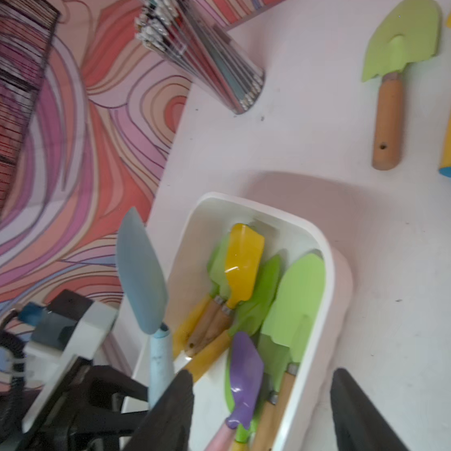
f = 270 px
**Question:** How far must I push the gripper forward so the fingertips line up with the purple shovel?
**Answer:** Roughly 13.9 centimeters.

**Question:** Need the left-right offset of the purple shovel wrt the fingertips.
**Answer:** It's 1.8 centimeters to the left.

